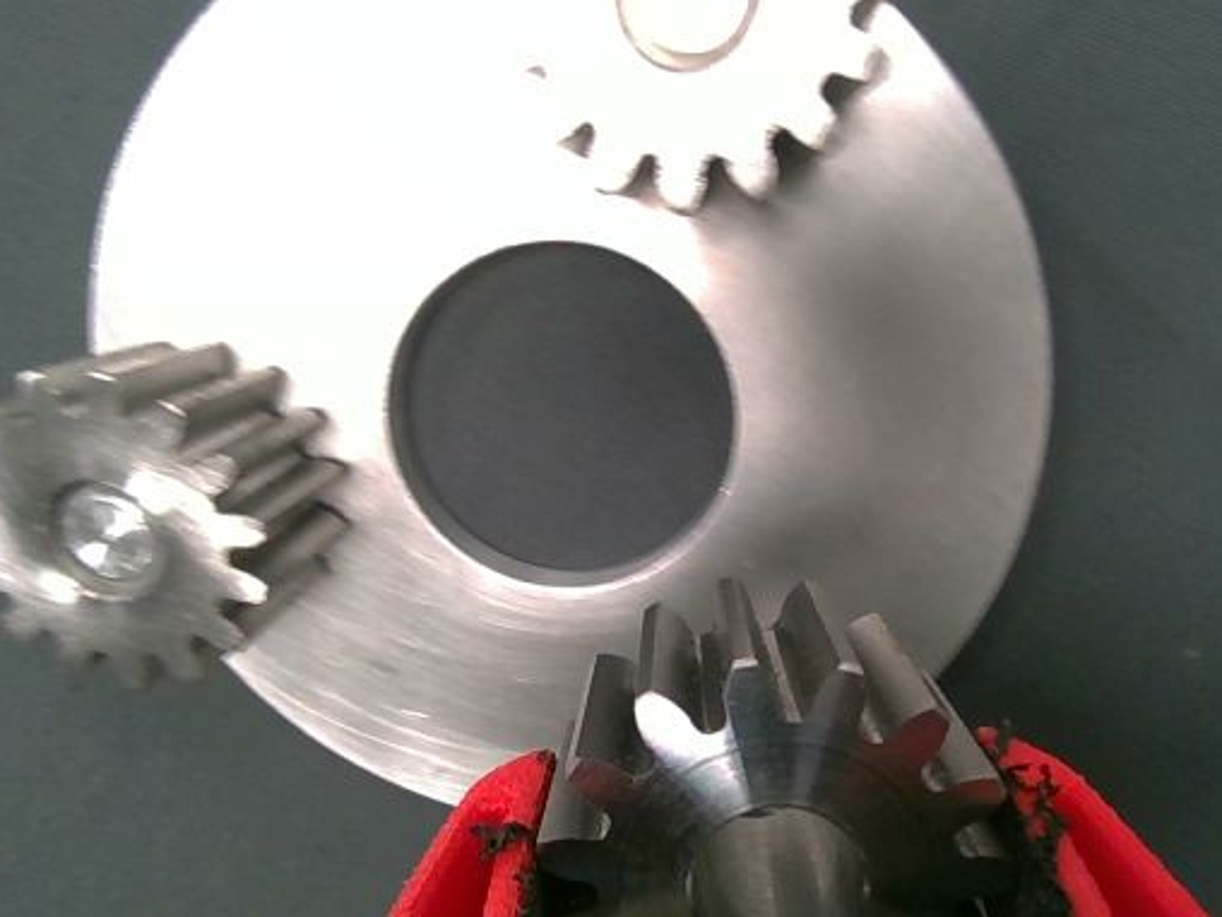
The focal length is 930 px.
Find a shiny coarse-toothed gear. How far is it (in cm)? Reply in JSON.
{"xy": [145, 516], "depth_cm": 11.4}
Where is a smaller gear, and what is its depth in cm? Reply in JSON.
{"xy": [689, 58], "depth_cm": 9.7}
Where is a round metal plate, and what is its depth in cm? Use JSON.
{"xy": [337, 143], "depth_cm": 12.5}
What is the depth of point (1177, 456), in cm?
14.0
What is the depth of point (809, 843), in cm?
8.1
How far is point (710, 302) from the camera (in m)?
0.130
